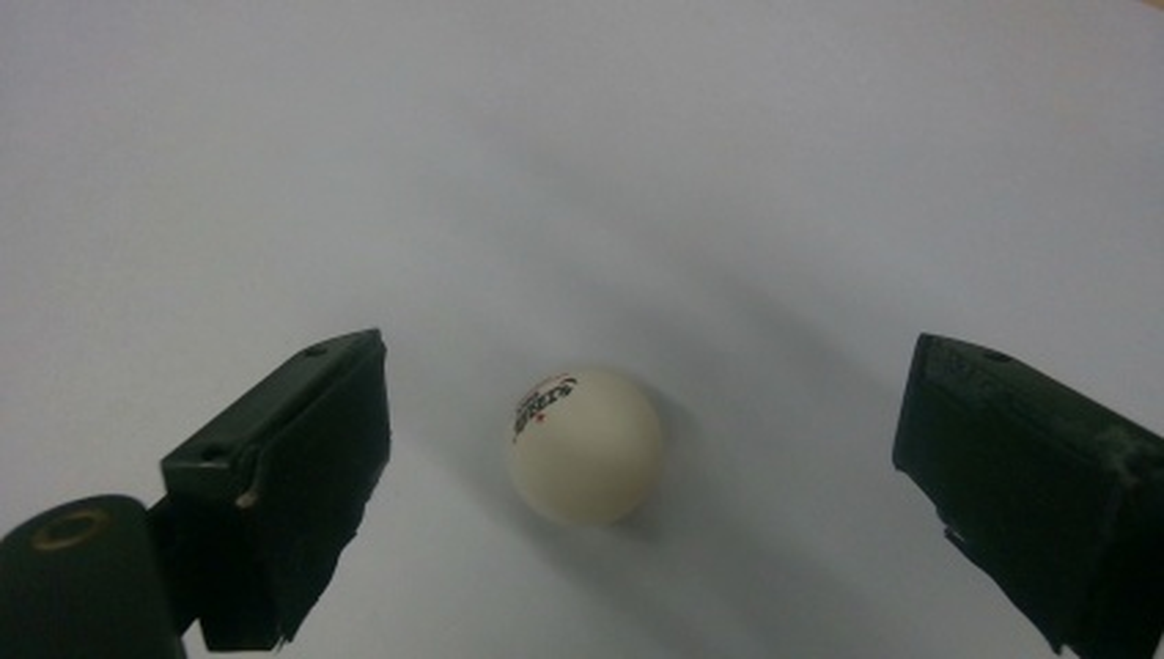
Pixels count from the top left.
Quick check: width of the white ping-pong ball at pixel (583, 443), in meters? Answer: 0.037
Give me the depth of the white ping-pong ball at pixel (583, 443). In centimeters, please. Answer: 13.8
